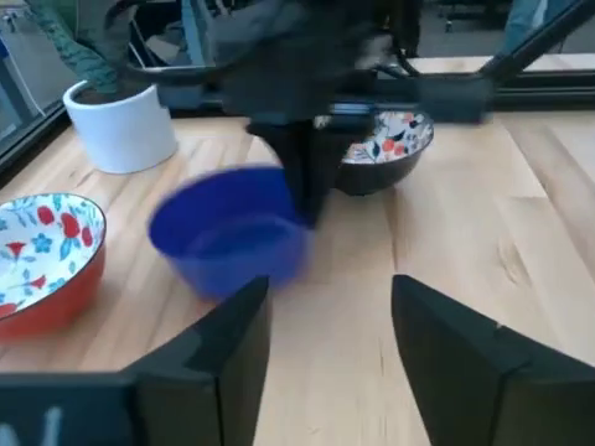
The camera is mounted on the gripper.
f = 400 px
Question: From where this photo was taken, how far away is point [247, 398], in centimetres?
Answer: 7.6

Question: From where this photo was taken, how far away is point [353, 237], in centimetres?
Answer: 32.0

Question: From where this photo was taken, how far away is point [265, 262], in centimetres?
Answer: 25.8

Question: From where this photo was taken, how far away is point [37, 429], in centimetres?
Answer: 3.5

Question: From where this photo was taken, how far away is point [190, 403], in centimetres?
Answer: 4.8

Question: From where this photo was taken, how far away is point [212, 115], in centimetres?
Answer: 50.5

